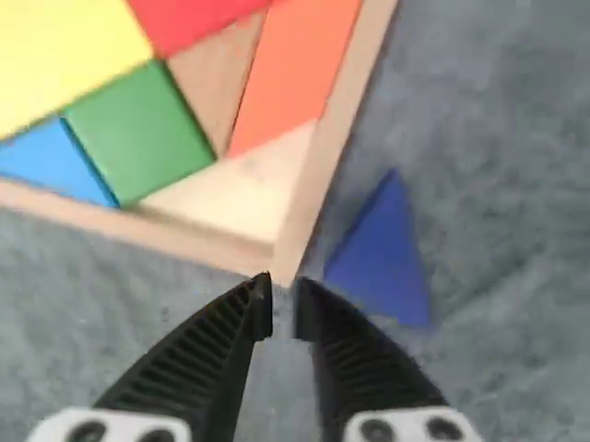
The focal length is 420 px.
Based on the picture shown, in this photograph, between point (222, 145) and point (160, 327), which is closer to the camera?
point (222, 145)

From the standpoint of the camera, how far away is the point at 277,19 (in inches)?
4.93

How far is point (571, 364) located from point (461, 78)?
130 mm

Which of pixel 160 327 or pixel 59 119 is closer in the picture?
pixel 59 119

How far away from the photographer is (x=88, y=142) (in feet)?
0.443

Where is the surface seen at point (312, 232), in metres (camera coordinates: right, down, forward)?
(0.009, 0.006, 0.157)

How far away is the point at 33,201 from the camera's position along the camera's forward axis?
0.463 feet

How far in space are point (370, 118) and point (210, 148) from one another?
0.182 ft

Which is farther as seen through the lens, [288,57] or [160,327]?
[160,327]

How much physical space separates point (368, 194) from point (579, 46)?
8.4 centimetres

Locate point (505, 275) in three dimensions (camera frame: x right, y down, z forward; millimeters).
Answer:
(84, 23, 164)

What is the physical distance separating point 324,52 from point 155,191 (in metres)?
0.071

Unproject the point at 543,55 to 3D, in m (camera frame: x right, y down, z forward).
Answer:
(0.084, -0.053, 0.139)

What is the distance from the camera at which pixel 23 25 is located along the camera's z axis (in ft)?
0.404

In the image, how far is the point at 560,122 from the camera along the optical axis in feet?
0.478

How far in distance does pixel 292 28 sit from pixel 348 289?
0.307 ft

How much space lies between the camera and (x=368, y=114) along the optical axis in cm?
14.4

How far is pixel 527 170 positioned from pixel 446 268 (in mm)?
46

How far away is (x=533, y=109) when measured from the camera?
14.4 cm

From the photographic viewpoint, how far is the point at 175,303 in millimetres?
166

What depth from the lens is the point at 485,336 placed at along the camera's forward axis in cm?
17.2
